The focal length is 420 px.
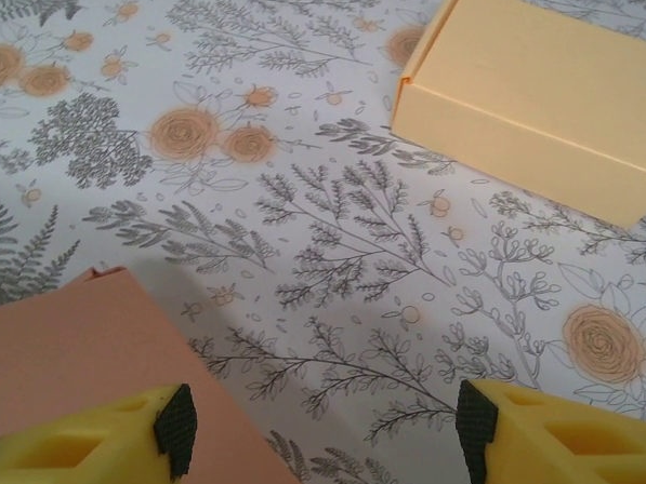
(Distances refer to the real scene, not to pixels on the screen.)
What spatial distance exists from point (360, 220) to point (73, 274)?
0.155m

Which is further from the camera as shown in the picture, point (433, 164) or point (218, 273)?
point (433, 164)

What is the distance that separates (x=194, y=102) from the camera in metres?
0.271

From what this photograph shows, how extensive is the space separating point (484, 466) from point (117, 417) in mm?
69

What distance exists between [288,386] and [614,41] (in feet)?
0.884

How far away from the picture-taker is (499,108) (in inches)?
8.72

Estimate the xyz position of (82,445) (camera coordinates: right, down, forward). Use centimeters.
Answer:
(-4.0, 3.4, 7.0)

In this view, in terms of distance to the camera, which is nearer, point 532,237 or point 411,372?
point 411,372

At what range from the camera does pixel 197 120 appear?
26.5 centimetres

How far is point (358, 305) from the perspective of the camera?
0.216 meters

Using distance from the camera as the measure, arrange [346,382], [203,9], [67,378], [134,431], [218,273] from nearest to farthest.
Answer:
1. [134,431]
2. [67,378]
3. [346,382]
4. [218,273]
5. [203,9]

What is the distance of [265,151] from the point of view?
0.840 ft

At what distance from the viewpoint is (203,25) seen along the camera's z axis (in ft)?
0.995

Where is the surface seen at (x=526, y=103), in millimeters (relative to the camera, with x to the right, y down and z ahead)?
(109, -74, 224)

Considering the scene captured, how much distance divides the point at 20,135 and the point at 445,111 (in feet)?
0.835

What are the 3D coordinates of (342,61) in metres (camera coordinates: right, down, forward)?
(0.014, -0.126, 0.291)

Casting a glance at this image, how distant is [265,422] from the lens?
19.1 cm

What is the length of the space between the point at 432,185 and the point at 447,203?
0.014m

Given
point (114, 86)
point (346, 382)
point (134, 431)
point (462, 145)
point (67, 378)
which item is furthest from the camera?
point (114, 86)

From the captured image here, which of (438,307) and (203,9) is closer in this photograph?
(438,307)

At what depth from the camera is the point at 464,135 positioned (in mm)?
238

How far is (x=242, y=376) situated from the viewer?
0.654ft

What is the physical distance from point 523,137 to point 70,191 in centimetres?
25.2
